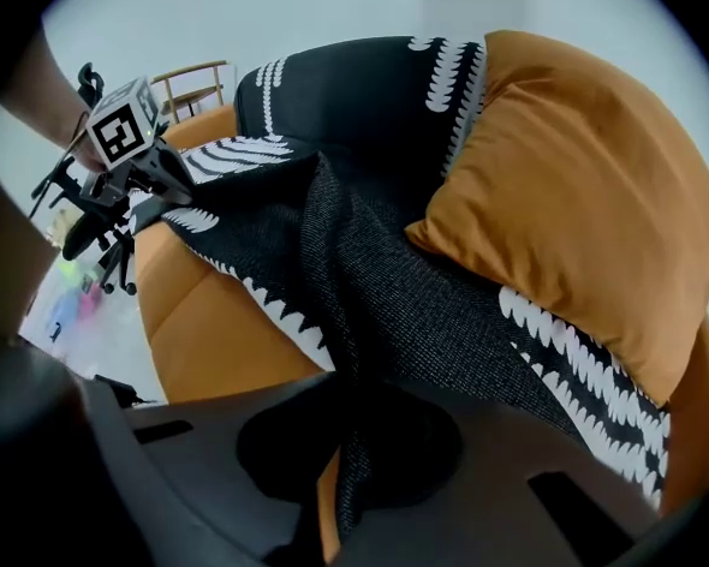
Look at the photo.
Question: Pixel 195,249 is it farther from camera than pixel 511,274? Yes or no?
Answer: yes

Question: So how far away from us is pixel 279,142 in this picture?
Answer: 463 millimeters

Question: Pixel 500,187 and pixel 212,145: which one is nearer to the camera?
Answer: pixel 500,187

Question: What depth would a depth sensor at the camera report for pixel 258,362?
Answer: 127 millimeters

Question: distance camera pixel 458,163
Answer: 147 millimeters

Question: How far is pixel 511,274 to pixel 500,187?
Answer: 73 millimeters

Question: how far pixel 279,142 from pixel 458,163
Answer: 567 millimeters

